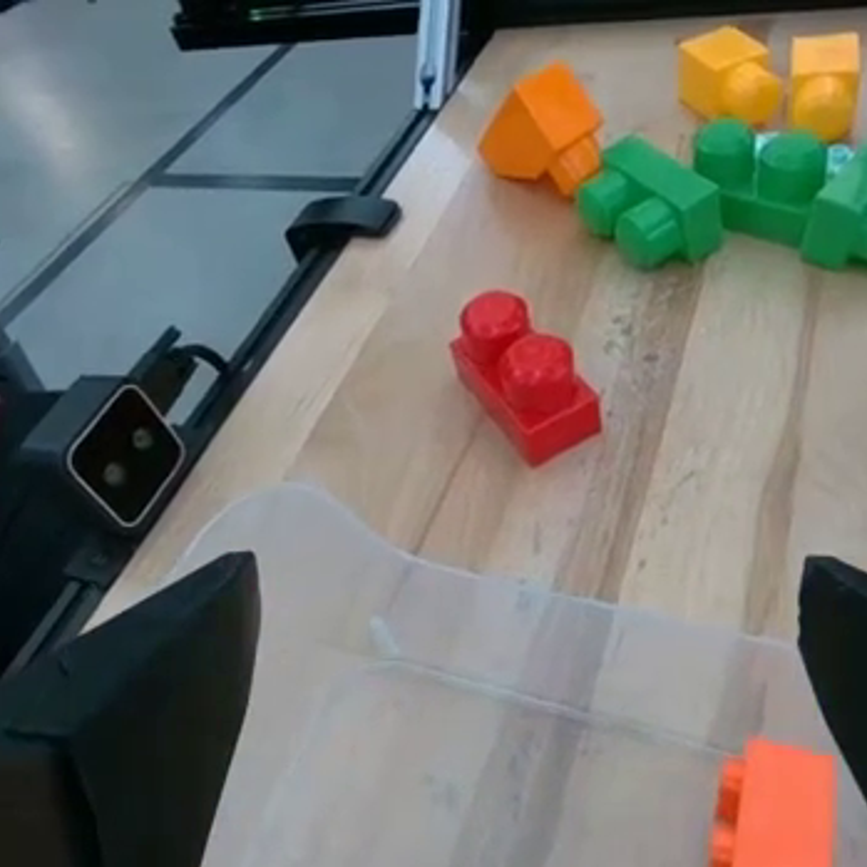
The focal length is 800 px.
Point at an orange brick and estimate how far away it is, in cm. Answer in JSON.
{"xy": [778, 823], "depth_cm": 16.5}
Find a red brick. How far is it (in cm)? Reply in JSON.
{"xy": [525, 378], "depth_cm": 28.2}
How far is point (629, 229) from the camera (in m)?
0.347
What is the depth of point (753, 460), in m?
0.278
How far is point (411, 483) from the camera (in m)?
0.306
